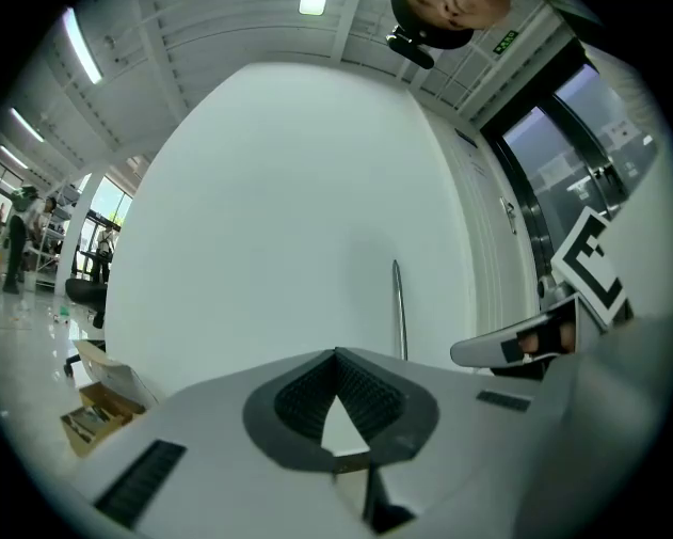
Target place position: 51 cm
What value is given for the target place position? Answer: The target place position is given as 51 cm.
Is it the case that the spot at pixel (320,153) is closer to the camera than the spot at pixel (334,270)? Return a boolean. Answer: False
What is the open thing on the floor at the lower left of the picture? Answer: A cardboard box
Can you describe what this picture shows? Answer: A fisheye view from a gripper shows a large white surface with a thin metallic object on it, in a bright indoor space with people in the background and part of a person's face at the top.
Pick the nearer of the spot at pixel (223,350) and the point at pixel (400,305). Answer: Measured from the camera, the closer of the spot at pixel (223,350) and the point at pixel (400,305) is the spot at pixel (223,350).
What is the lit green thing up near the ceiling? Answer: It looks like an exit sign.
